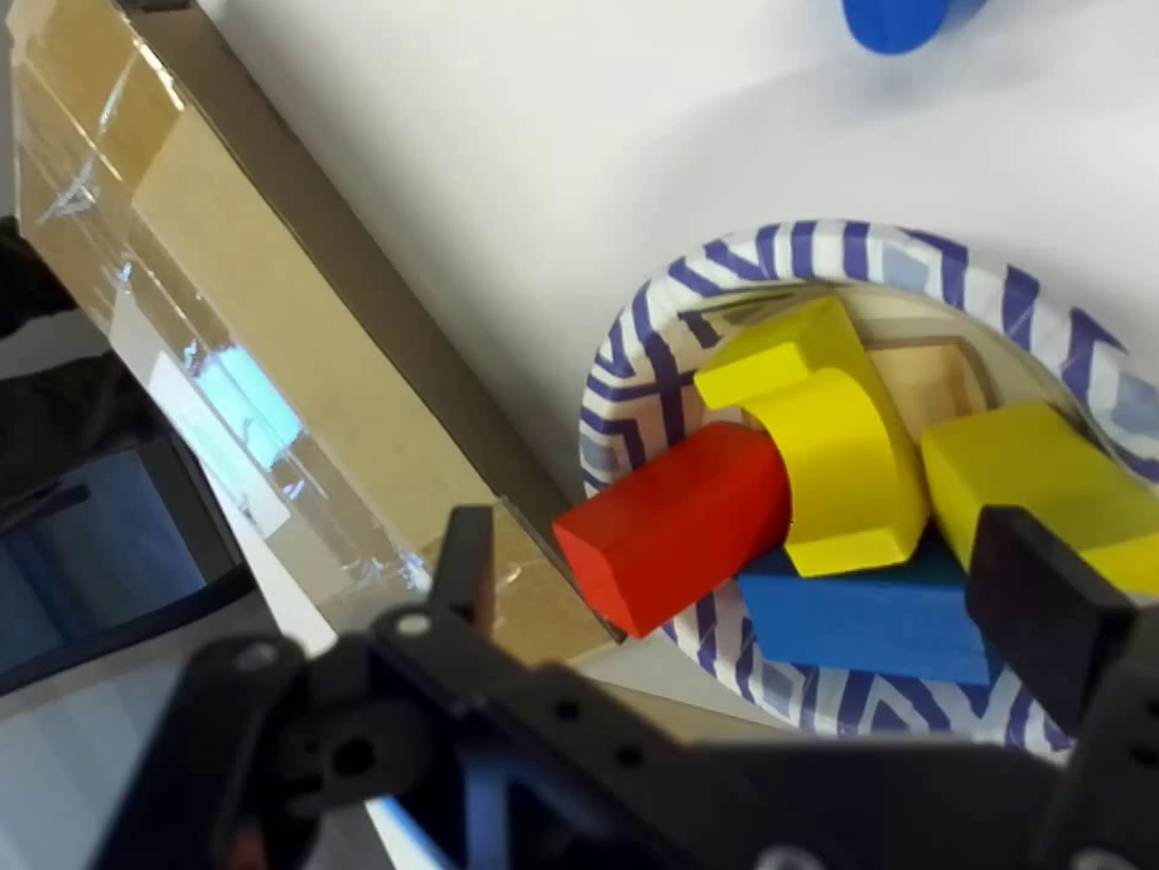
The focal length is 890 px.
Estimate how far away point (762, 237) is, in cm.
19.3
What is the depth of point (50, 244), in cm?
33.8
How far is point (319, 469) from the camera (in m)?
0.29
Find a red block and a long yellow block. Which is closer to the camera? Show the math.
Red block: at (659, 539), depth ≈ 22.1 cm
Long yellow block: at (1008, 457), depth ≈ 19.4 cm
Comparison: 19.4 < 22.1
Closer: long yellow block
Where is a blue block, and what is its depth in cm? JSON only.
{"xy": [879, 620], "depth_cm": 21.7}
